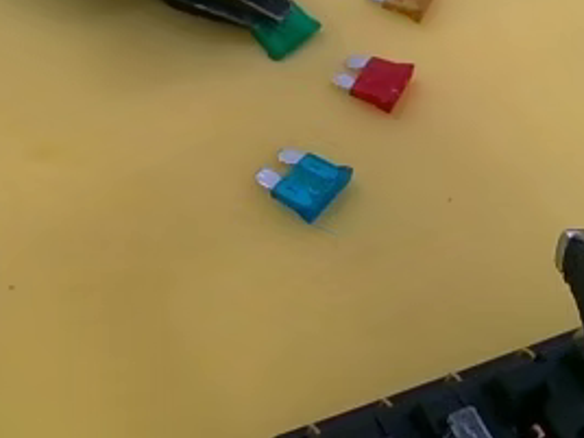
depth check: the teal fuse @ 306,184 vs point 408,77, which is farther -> point 408,77
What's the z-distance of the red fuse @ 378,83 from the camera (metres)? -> 0.255
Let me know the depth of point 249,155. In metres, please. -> 0.233
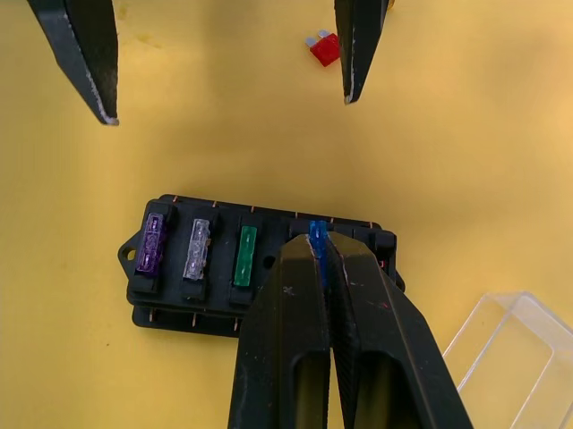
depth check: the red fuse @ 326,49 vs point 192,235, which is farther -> red fuse @ 326,49
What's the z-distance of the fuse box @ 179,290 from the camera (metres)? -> 0.125
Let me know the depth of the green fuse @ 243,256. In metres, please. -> 0.127
